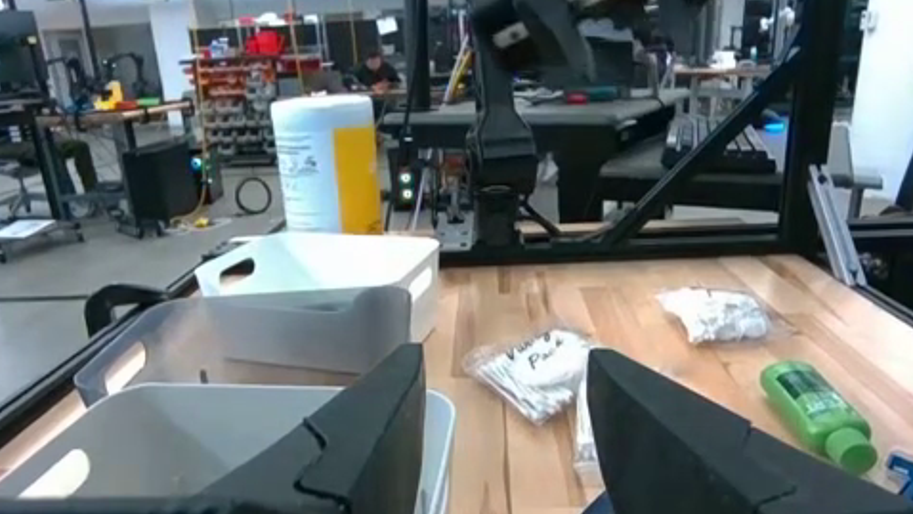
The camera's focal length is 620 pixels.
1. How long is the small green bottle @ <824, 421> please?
It's 8.1 cm long.
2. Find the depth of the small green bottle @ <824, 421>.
About 34.2 cm.
